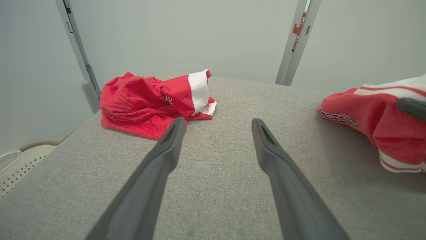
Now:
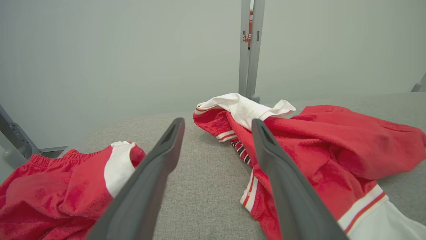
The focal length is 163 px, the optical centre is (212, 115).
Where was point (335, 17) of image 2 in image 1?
[387, 28]
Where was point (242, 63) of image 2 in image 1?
[285, 54]
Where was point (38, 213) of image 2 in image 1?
[145, 92]
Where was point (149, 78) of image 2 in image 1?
[202, 51]
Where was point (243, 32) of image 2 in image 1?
[295, 24]
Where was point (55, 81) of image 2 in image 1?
[128, 37]
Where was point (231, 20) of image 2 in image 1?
[286, 13]
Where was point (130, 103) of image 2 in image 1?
[180, 70]
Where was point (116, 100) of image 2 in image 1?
[170, 64]
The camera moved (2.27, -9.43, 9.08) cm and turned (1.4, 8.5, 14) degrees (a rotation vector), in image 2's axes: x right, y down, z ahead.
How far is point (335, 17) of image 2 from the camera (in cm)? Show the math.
Same point in image 1: (387, 28)
Lens distortion: too large to triangulate
Depth ≈ 57.5 cm
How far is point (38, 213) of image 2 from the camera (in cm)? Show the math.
Same point in image 1: (145, 92)
Lens distortion: too large to triangulate
Depth ≈ 14.5 cm
